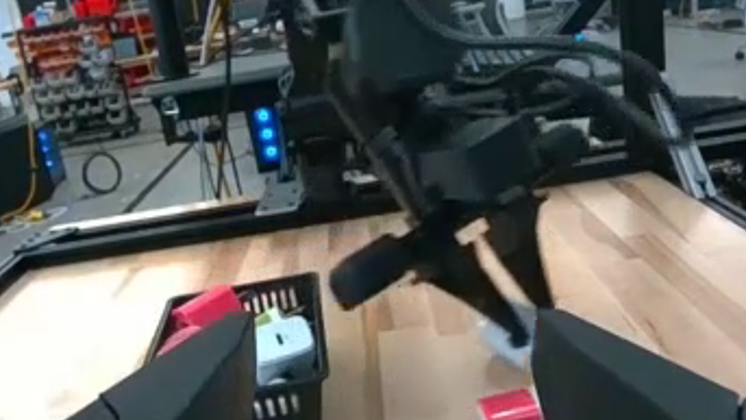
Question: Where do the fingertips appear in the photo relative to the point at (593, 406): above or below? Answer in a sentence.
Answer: The fingertips appear above the point at (593, 406) in the photo.

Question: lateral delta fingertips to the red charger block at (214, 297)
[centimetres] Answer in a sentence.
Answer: The sideways correction needed to align the end effector with the red charger block at (214, 297) is 9.5 cm left.

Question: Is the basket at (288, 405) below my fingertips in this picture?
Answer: Yes.

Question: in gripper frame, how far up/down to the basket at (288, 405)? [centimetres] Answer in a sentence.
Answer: The up/down move of the end effector in its own frame that lines it up with the basket at (288, 405) is 17.7 cm down.

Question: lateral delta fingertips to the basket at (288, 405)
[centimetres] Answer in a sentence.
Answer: The sideways correction needed to align the end effector with the basket at (288, 405) is 3.7 cm left.

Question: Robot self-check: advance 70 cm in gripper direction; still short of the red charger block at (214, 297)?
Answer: no

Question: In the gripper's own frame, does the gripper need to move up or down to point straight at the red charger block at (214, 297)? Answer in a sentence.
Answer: In gripper coordinates, pointing straight at the red charger block at (214, 297) requires the gripper to move down.

